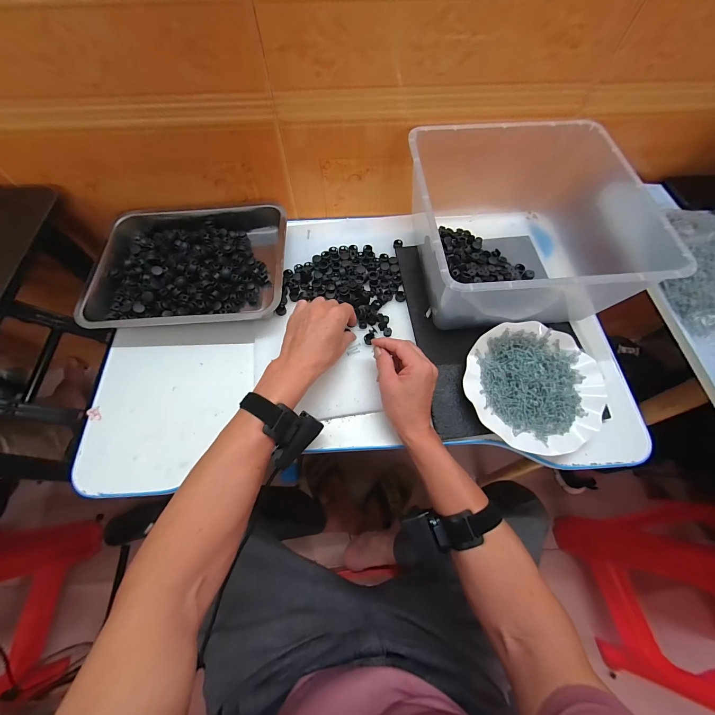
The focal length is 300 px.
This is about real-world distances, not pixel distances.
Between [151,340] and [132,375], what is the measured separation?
59 mm

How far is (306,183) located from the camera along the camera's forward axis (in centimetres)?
53.7

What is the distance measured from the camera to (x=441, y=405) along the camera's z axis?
0.428 meters

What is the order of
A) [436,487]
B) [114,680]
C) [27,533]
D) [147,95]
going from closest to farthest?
[114,680], [436,487], [147,95], [27,533]

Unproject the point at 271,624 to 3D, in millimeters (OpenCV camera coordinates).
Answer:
(-124, 383, 434)

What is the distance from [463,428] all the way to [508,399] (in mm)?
73

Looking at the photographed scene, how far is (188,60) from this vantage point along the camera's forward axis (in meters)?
0.378

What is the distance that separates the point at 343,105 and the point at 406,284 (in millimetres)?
269

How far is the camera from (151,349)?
0.475 m

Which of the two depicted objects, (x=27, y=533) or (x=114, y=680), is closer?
(x=114, y=680)

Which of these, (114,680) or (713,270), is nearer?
(114,680)

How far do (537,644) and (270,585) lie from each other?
38.2 cm

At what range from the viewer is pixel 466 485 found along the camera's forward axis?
0.355m

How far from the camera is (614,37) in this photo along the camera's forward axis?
388mm

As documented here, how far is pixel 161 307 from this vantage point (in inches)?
18.86

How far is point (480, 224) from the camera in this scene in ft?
1.960

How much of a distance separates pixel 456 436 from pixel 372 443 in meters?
0.117

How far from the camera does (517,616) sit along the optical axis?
0.294 meters

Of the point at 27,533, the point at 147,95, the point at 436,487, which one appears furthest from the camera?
the point at 27,533

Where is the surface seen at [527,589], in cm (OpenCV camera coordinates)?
(16.9, 23.1, 30.1)

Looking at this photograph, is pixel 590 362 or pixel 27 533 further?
pixel 27 533

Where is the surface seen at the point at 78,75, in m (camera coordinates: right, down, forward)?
(-0.352, -0.356, 0.382)

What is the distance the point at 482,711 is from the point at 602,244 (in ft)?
2.271
